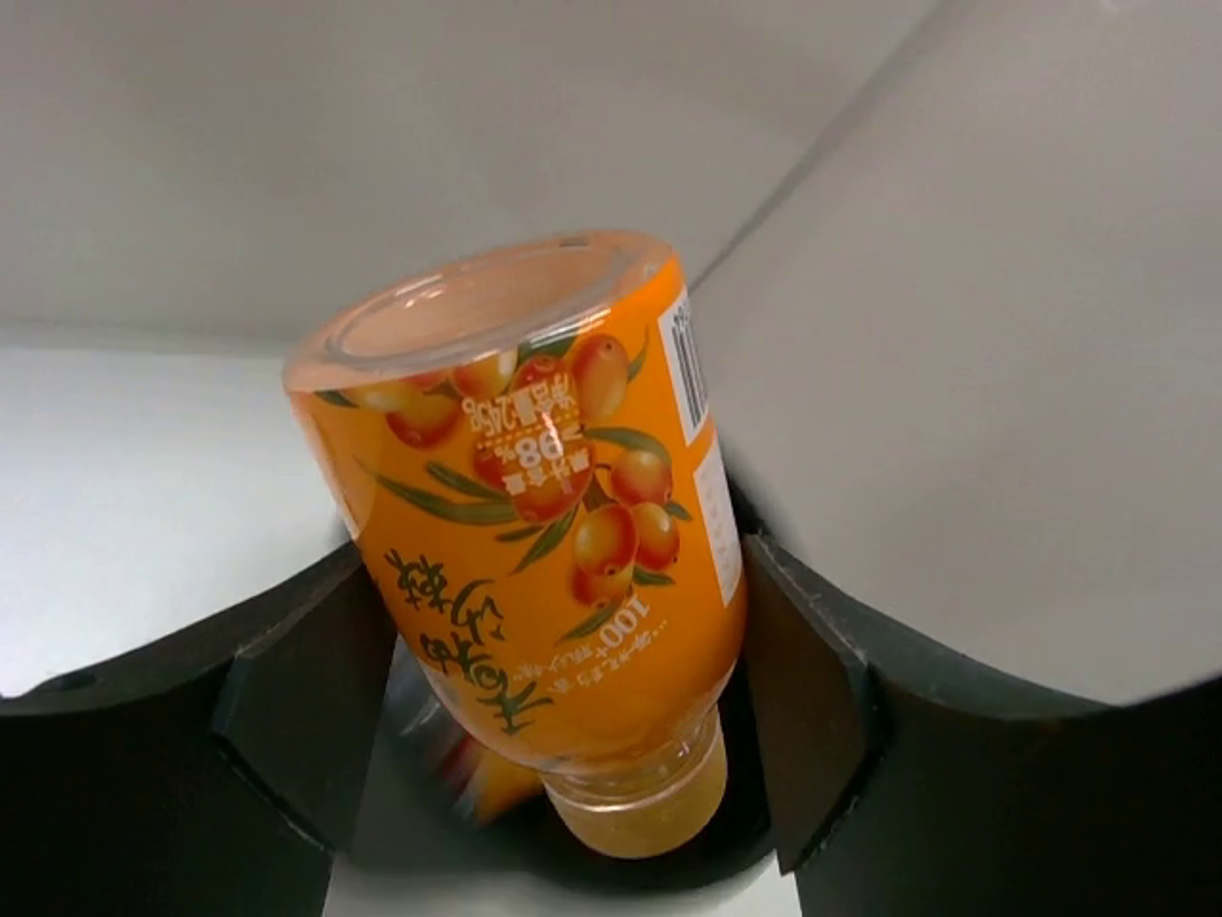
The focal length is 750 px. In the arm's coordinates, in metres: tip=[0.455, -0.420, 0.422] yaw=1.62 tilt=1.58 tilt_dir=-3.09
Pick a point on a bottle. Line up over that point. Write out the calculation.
Bottle: at (503, 411)
Going straight down, the gripper lands at: (152, 888)
Gap right in the image ≈ -0.039 m (as if seen from straight overhead; perspective puts the point's pixel right of the landing spot)
Gap up in the image ≈ -0.019 m (as if seen from straight overhead; perspective puts the point's pixel above the landing spot)
Image right, in the arm's axes = (cos(yaw), sin(yaw)) = (cos(1.62), sin(1.62)) = (-0.049, 0.999)
Image up, in the arm's axes = (-sin(yaw), cos(yaw)) = (-0.999, -0.049)
Move = gap right × image right + gap up × image up = -0.039 × (-0.049, 0.999) + (-0.019) × (-0.999, -0.049) = (0.021, -0.038) m
Target = tip + move = (0.455, -0.420) + (0.021, -0.038) = (0.476, -0.458) m
Distance to move = √(0.021² + (-0.038)²) = 0.043 m
Lined up to begin with (within 0.02 m)? 0.043 ≥ 0.02, so no
